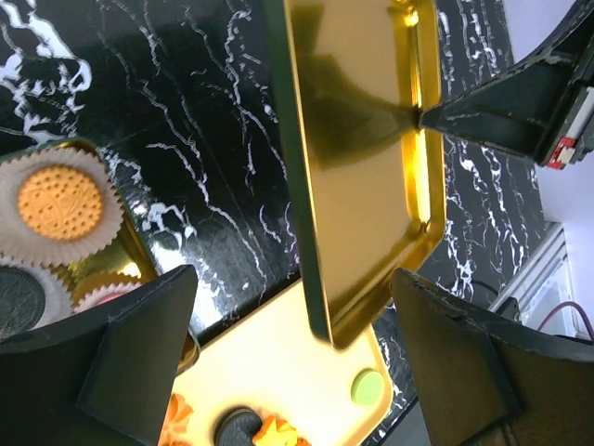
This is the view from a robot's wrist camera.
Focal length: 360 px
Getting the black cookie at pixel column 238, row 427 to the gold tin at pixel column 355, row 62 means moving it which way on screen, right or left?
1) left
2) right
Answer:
2
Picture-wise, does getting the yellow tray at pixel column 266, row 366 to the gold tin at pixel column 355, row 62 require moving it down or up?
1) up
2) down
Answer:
1
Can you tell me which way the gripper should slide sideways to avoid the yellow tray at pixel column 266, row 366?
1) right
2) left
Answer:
1
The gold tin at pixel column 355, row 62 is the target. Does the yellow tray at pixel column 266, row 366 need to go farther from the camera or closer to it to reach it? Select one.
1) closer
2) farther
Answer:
1
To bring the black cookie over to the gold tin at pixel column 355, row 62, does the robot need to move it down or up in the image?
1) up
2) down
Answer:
1
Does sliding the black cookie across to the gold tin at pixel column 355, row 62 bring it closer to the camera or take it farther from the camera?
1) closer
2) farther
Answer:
1
